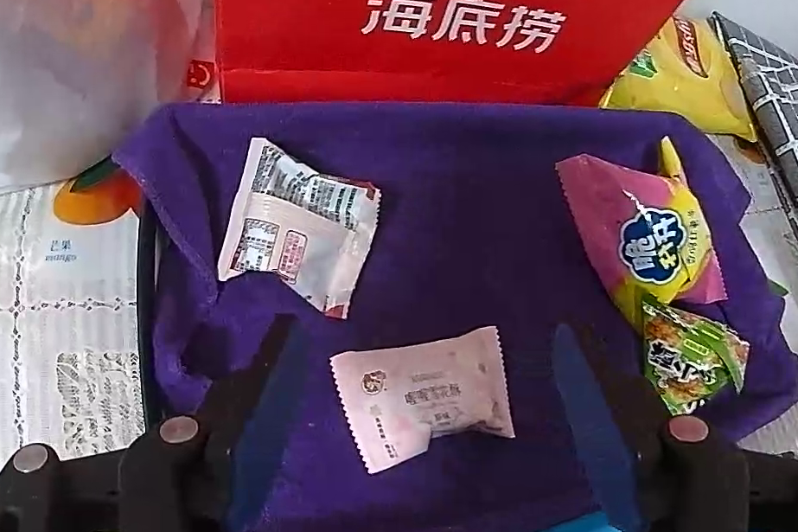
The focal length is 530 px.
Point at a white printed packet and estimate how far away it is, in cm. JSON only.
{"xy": [300, 226], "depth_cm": 22.6}
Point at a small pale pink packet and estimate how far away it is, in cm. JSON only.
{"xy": [421, 399], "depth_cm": 20.7}
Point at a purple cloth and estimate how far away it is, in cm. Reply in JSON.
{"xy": [469, 195], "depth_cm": 28.9}
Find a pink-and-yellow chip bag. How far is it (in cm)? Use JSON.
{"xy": [650, 239], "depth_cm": 24.2}
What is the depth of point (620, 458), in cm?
7.3
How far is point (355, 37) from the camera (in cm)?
23.3
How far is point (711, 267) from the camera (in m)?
0.280
